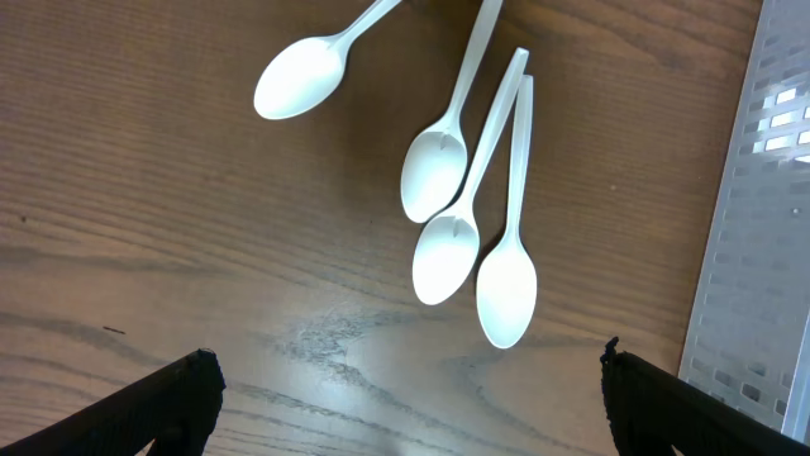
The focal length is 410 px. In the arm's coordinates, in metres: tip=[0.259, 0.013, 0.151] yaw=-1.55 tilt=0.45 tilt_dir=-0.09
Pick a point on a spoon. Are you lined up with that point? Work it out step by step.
Spoon: pixel (301, 75)
Going straight down, the gripper lands at: (391, 279)
Gap right in the image ≈ -0.054 m
Gap up in the image ≈ 0.121 m
Image right, in the arm's axes = (cos(yaw), sin(yaw)) = (cos(-1.55), sin(-1.55)) = (0.021, -1.000)
Image up, in the arm's axes = (-sin(yaw), cos(yaw)) = (1.000, 0.021)
Move = gap right × image right + gap up × image up = -0.054 × (0.021, -1.000) + 0.121 × (1.000, 0.021) = (0.120, 0.057) m
Target = tip + move = (0.259, 0.013) + (0.120, 0.057) = (0.379, 0.070) m
Length of the move = √(0.120² + 0.057²) = 0.133 m
Lined up (within 0.02 m)? 0.133 ≥ 0.02, so no
